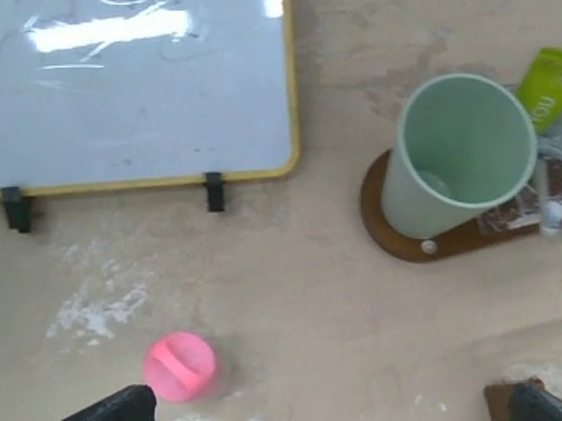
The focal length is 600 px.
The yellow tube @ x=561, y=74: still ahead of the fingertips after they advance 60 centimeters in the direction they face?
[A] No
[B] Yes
A
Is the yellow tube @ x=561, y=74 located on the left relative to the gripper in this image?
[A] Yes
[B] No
B
